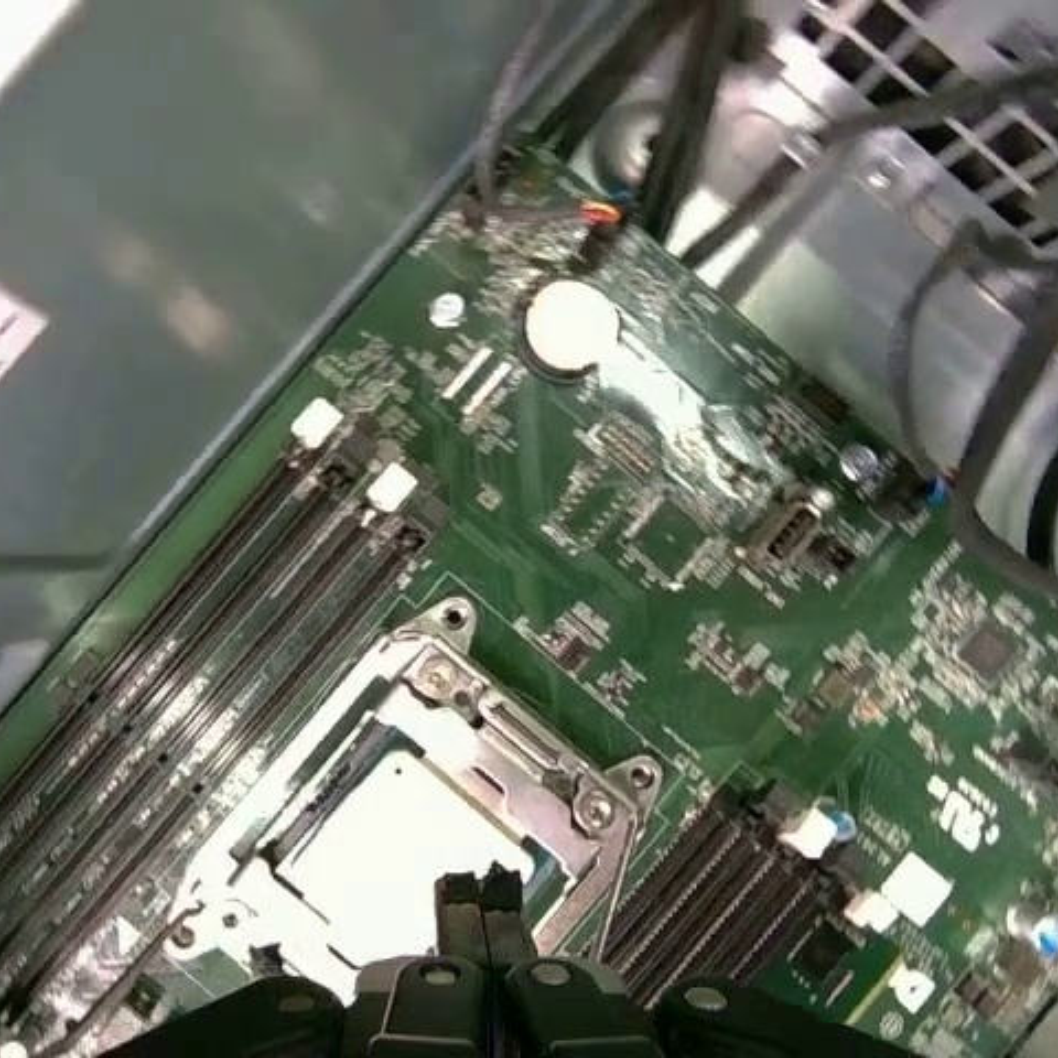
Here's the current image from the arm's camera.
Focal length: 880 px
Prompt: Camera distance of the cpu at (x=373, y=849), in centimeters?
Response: Around 18.9cm

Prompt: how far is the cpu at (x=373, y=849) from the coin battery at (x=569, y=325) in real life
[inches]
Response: Around 4.8in

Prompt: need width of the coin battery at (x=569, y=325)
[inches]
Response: Around 0.8in

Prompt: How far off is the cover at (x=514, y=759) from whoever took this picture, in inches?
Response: Around 7.6in

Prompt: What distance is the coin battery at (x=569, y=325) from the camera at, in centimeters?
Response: Around 19.4cm

